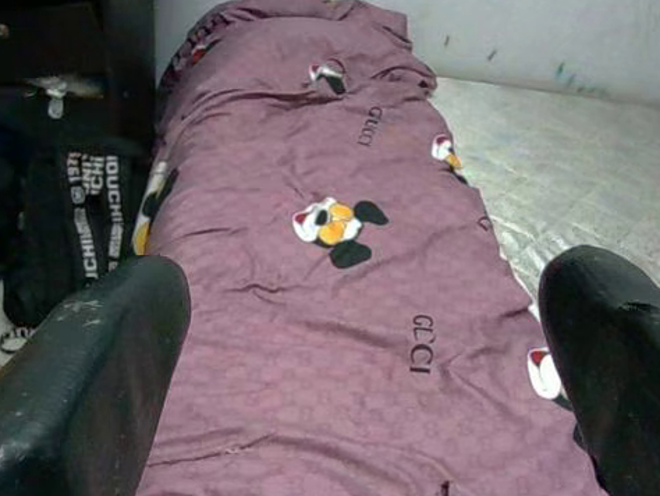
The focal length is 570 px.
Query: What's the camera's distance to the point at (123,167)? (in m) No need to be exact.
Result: It's roughly 1.01 m from the lens.
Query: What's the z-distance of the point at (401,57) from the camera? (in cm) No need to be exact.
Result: Maybe 117 cm.
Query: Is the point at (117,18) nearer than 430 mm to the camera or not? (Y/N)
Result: N
